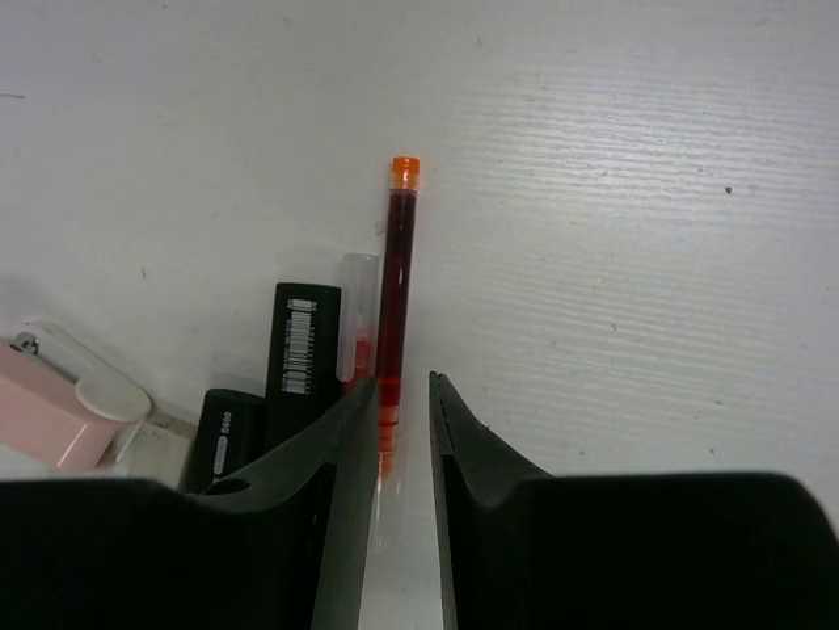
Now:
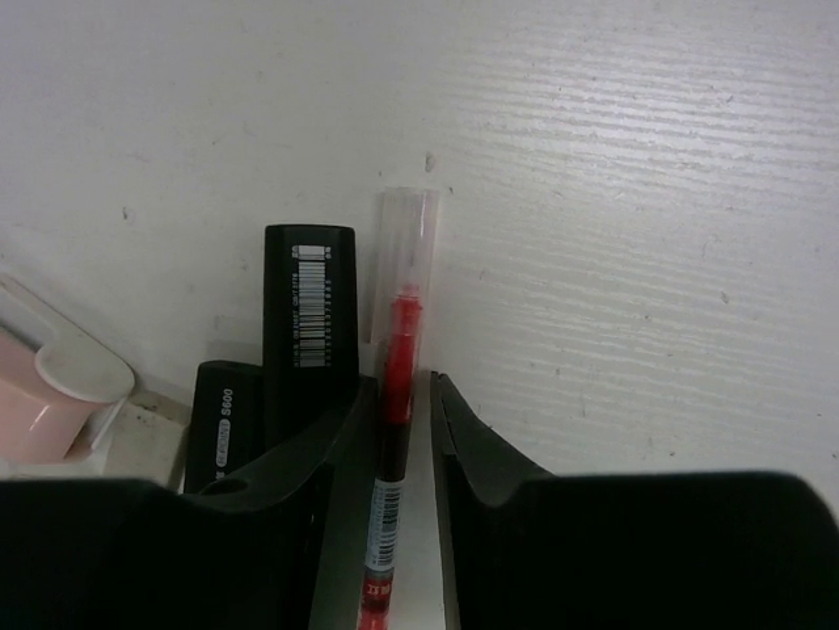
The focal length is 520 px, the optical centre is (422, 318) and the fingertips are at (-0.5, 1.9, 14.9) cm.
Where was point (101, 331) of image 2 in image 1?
[125, 365]
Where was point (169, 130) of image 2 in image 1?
[176, 208]
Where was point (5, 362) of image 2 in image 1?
[52, 392]
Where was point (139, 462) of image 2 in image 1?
[154, 470]
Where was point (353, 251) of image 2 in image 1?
[339, 304]
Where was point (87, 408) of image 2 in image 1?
[114, 427]
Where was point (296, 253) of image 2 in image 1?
[291, 305]
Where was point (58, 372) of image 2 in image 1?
[92, 398]
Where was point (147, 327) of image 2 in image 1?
[161, 362]
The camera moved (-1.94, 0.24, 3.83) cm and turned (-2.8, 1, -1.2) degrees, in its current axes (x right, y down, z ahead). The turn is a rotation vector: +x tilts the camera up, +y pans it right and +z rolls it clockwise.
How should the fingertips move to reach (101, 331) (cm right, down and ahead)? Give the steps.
Same point in image 1: (125, 365)
Lens distortion: small, but the shift is too small to rely on once the turn is undone
Depth by eye ≈ 15.9 cm
Right of the camera = (x − centre x) × depth / focal length = (101 − 422) × 15.9 / 520 = -9.8 cm
Down from the camera = (y − centre y) × depth / focal length = (331 − 318) × 15.9 / 520 = 0.4 cm
Offset = (right, down, depth) − fingertips = (-9.8, 0.4, 15.9) − (-0.5, 1.9, 14.9) = (-9.3, -1.5, 1.0) cm
Between the fingers? no
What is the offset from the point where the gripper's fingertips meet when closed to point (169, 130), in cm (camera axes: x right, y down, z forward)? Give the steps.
Same point in image 1: (176, 208)
Lens distortion: small
Without the rotation = (176, 208) rotated by (2.8, -1, 1.2) degrees = (164, 175)
Disparity in y = 175 − 130 = 45 px
Pixels from centre = 175 − 318 = -143 px
Depth = (focal length × move down − pixels from centre × move ahead) / disparity = (520 × 0.24 − (-143) × 3.83) / 45 = (124.8 − (-547.69)) / 45 = 672.49 / 45 = 14.9 cm
Right of the camera = (x − centre x) × depth / focal length = (169 − 422) × 14.9 / 520 = -7.2 cm
Down from the camera = (y − centre y) × depth / focal length = (130 − 318) × 14.9 / 520 = -5.4 cm
Offset = (right, down, depth) − fingertips = (-7.2, -5.4, 14.9) − (-0.5, 1.9, 14.9) = (-6.7, -7.3, 0.0) cm
Between the fingers? no
